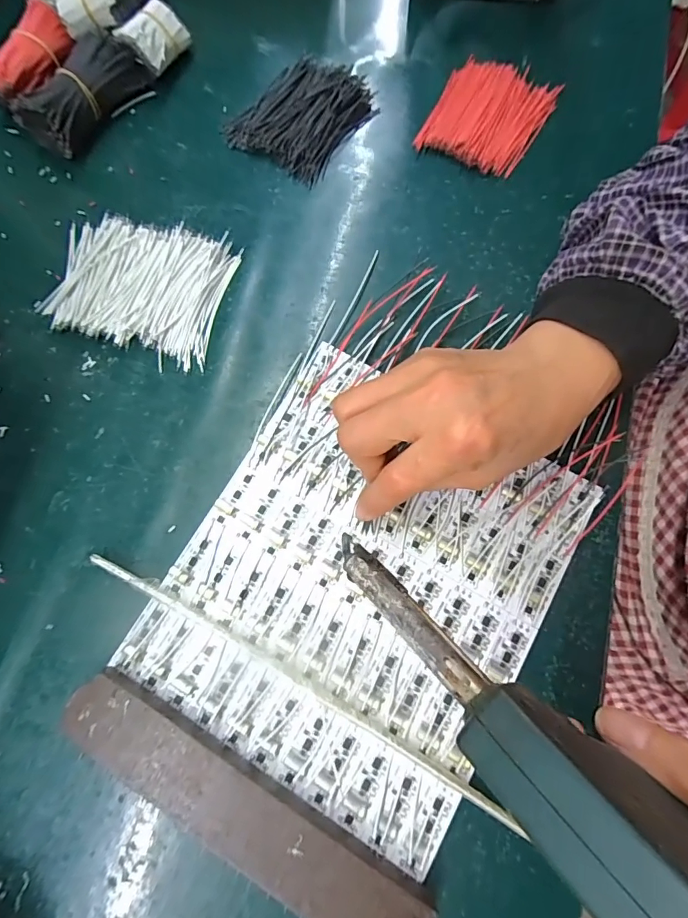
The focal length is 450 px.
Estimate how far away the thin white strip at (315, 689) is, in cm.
24.4
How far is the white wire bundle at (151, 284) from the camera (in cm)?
31.2
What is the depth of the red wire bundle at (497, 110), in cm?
34.5
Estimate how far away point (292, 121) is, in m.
0.34
